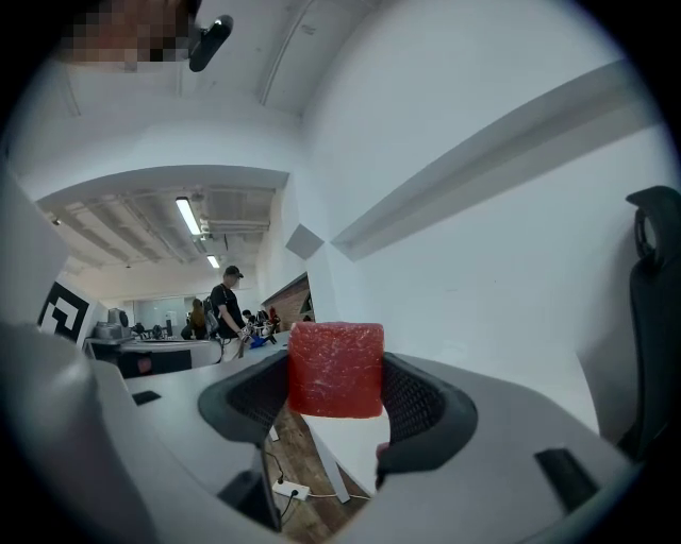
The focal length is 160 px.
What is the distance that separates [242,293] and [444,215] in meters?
5.888

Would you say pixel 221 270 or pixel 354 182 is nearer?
pixel 354 182

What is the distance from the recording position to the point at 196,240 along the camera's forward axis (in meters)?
2.662

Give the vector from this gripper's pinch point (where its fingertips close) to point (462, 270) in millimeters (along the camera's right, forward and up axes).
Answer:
(480, 427, 60)

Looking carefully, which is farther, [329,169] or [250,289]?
[250,289]

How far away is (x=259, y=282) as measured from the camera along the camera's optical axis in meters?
4.833

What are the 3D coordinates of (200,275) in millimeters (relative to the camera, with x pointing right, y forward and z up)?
(-4688, 4416, -114)

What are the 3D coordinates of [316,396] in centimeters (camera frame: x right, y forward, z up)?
(-1.4, 8.5, -7.7)

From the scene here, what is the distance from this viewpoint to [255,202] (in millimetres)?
2632

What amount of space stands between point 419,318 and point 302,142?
1740 millimetres

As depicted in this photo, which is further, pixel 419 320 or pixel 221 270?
pixel 221 270

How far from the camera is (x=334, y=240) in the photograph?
1020 millimetres

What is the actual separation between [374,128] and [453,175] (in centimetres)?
43.5

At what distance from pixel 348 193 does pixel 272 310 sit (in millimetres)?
3672

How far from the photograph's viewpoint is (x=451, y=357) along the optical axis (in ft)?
1.846

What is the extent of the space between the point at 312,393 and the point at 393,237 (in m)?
0.816

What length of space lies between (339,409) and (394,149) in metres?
0.785

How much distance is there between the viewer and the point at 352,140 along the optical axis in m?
0.742

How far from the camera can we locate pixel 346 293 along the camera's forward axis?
1018 mm

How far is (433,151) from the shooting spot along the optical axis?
420 mm

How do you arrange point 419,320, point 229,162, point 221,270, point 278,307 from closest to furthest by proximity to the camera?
point 419,320, point 229,162, point 278,307, point 221,270

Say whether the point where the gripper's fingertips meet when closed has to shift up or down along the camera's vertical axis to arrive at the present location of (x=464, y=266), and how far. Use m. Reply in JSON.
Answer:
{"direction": "up", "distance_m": 0.077}

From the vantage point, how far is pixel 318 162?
3.532ft

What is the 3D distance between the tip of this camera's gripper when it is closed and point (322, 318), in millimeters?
1102

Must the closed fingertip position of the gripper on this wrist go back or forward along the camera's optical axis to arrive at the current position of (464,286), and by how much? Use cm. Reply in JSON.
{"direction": "forward", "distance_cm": 42.4}

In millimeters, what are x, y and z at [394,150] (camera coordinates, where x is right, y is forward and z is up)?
(222, 547, 501)

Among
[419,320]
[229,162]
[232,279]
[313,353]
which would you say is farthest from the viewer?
[232,279]
